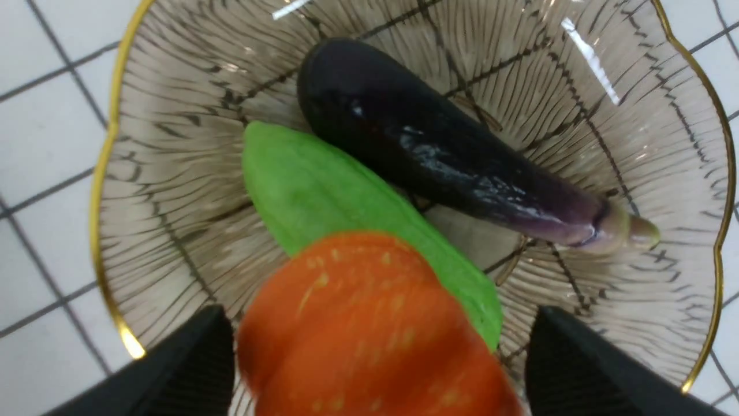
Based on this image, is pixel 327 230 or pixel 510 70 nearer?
pixel 327 230

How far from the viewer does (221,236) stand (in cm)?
20.4

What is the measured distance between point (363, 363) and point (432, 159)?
0.103 meters

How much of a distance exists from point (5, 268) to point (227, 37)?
0.119 metres

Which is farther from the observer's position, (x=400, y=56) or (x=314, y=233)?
(x=400, y=56)

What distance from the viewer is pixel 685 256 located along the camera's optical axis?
0.221 meters

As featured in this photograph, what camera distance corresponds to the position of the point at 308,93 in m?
0.184

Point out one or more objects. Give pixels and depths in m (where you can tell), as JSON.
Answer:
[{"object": "glass plate", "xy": [107, 173]}, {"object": "dark purple eggplant", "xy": [433, 150], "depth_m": 0.179}, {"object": "cucumber", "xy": [300, 185], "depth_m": 0.176}, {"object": "orange ribbed pumpkin", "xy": [370, 323]}]

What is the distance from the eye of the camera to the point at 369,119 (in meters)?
0.179

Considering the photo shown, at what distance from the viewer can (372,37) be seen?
0.746 feet

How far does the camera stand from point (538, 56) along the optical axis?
242 millimetres

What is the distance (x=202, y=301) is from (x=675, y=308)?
0.621ft

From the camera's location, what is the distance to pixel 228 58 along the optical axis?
0.648ft

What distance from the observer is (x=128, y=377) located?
0.276 feet

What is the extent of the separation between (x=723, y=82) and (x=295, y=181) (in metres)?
0.233

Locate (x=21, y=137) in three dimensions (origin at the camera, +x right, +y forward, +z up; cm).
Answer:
(-13.1, 19.6, 2.9)

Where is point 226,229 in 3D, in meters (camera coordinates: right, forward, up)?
(-0.057, 0.205, -0.006)
